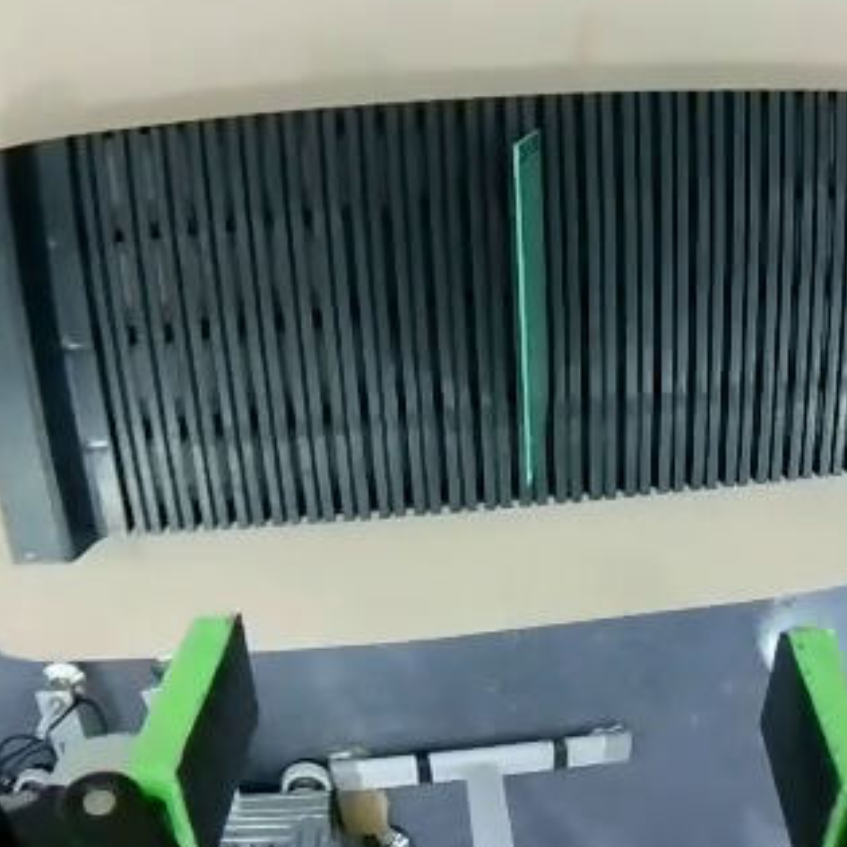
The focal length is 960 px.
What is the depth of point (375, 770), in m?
1.556
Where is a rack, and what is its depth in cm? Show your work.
Position in the image: (176, 310)
Edges: (500, 97), (539, 503)
Size in pixels = sqrt((539 - 500)**2 + (503 - 97)**2) = 408 px
Physical size ~ 17.9 cm
Distance from the camera = focal length * physical size / size in pixels = 960 * 17.9 / 408 = 42.1 cm
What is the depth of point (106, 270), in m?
0.380
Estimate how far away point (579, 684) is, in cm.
157.4
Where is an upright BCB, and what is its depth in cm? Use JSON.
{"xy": [528, 318], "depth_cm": 39.2}
